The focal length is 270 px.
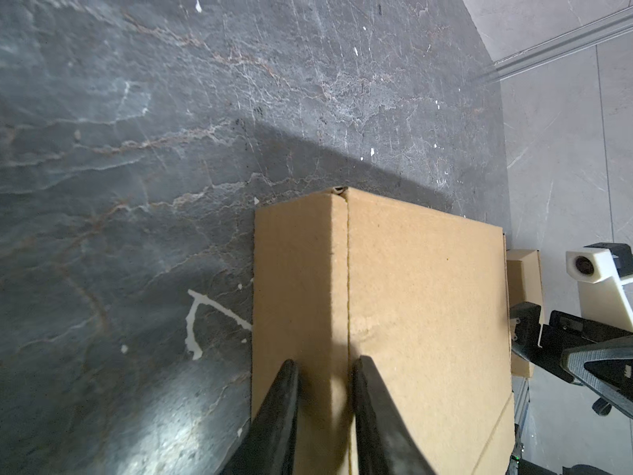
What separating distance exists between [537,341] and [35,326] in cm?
44.6

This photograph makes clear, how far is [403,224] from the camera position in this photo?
128 mm

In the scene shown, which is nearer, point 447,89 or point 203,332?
point 203,332

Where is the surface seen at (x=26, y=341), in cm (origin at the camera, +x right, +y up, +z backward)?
(-7.8, -2.6, -7.6)

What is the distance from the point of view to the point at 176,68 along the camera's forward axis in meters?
0.104

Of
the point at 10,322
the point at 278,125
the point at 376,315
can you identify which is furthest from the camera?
the point at 278,125

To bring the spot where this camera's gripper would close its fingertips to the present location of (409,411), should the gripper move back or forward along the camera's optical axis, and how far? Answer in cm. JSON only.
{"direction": "forward", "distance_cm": 2.5}

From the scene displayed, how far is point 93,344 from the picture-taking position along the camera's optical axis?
0.282 feet

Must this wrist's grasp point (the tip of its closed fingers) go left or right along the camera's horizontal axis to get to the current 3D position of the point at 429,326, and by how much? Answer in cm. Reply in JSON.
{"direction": "right", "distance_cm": 5.8}

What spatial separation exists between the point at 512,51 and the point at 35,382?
888 millimetres

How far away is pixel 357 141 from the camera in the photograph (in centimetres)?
18.8

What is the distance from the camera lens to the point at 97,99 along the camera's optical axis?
8.7 cm

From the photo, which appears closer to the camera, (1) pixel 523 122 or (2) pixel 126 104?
(2) pixel 126 104

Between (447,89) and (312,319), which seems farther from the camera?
(447,89)

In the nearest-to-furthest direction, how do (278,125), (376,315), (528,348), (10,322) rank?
1. (10,322)
2. (376,315)
3. (278,125)
4. (528,348)

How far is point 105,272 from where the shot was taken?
8.8 cm

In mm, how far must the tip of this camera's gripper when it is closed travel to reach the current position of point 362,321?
23

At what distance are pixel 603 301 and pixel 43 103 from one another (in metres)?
0.431

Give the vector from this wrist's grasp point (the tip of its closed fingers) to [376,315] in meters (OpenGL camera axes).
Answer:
(0.021, 0.018, -0.010)

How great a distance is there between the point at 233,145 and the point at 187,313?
0.225ft

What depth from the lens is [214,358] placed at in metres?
0.112

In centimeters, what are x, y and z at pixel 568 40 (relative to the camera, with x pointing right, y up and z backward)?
(57.0, 41.4, -55.9)

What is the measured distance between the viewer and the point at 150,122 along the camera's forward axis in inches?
3.83

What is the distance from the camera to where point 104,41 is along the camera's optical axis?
0.088 meters

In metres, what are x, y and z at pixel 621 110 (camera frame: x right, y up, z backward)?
(0.656, 0.253, -0.532)

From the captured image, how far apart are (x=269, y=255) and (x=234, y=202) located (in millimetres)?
28

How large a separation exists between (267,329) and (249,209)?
51 mm
